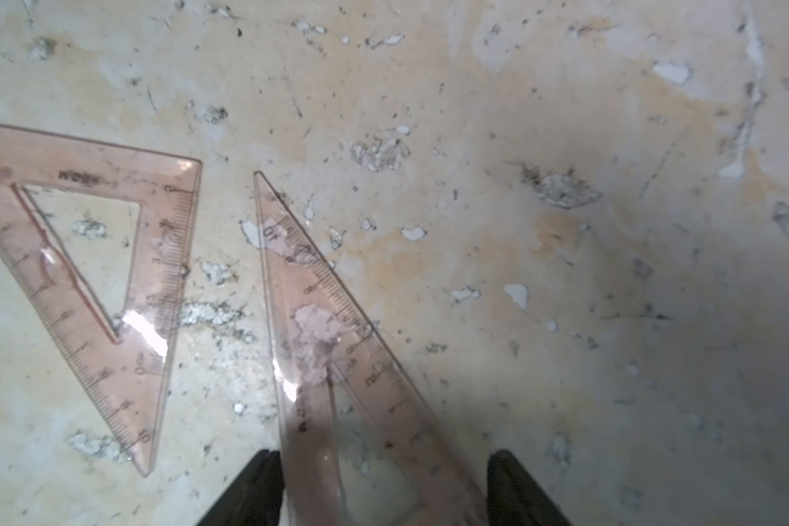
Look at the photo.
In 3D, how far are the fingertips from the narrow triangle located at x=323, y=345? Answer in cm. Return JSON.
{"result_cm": 4}
